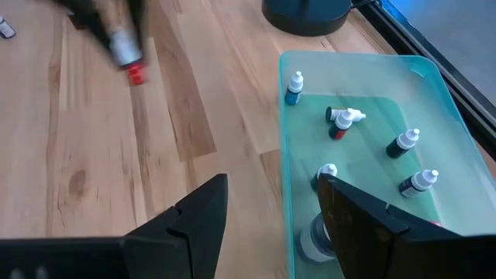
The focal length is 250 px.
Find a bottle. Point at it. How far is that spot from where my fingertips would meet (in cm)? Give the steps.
Where the fingertips would meet: at (276, 183), depth ~ 10.9 cm
Bottle: at (419, 182), depth ~ 25.2 cm
Forward = object depth - fingertip depth = 25.2 - 10.9 = 14.3 cm
Right of the fingertips ~ 15.8 cm
Down from the fingertips ~ 2.4 cm
Straight-line distance = sqrt(forward**2 + right**2 + down**2) = sqrt(14.3**2 + 15.8**2 + 2.4**2) = 21.4 cm
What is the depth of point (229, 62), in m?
0.372
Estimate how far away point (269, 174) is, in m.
0.286
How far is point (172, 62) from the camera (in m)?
0.367
